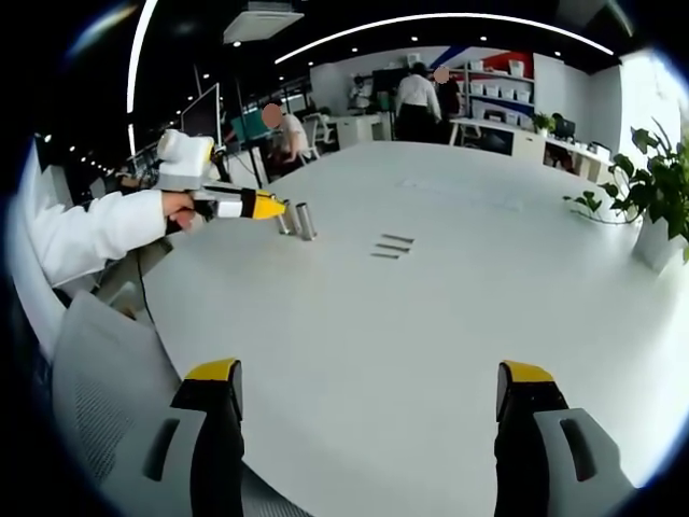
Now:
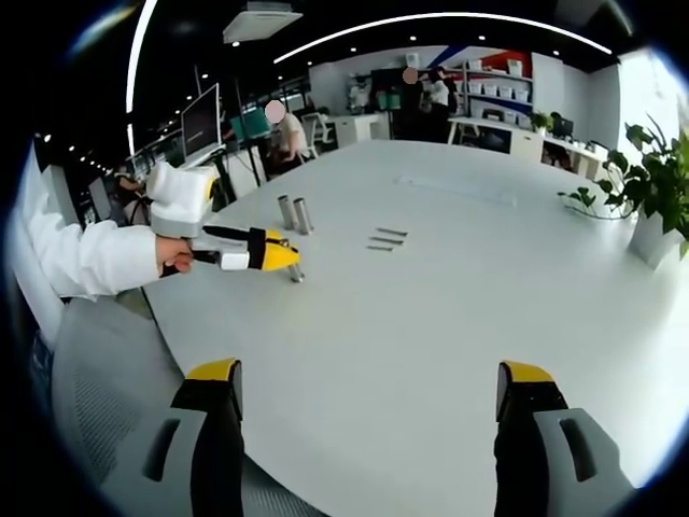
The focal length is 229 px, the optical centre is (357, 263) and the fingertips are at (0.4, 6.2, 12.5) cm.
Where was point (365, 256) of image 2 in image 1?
[370, 263]
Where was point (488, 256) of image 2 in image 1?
[494, 264]
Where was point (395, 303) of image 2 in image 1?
[402, 313]
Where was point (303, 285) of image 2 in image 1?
[306, 290]
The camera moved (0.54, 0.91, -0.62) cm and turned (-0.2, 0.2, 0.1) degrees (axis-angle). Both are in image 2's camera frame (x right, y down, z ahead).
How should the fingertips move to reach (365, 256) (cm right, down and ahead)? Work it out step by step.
Same point in image 1: (370, 263)
Lens distortion: small
Corrected for the turn = (370, 263) rotated by (0.2, -0.2, -0.1) degrees = (369, 262)
Disparity in y = 262 − 256 = 6 px, too small to triangulate
Depth ≈ 32.8 cm
Right of the camera = (x − centre x) × depth ÷ focal length = (365 − 357) × 32.8 ÷ 229 = 1.1 cm
Down from the camera = (y − centre y) × depth ÷ focal length = (256 − 263) × 32.8 ÷ 229 = -1.0 cm
Offset = (right, down, depth) − fingertips = (1.1, -1.0, 32.8) − (0.4, 6.2, 12.5) = (0.7, -7.2, 20.3) cm
Is that point where the fingertips would close? no
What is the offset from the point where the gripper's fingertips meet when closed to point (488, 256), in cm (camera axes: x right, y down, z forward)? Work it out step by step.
Same point in image 1: (494, 264)
Lens distortion: too large to triangulate
Depth ≈ 29.3 cm
Right of the camera ≈ 18.9 cm
Down from the camera ≈ -1.0 cm
Offset = (right, down, depth) − fingertips = (18.9, -1.0, 29.3) − (0.4, 6.2, 12.5) = (18.5, -7.2, 16.8) cm
Is that point where the fingertips would close? no
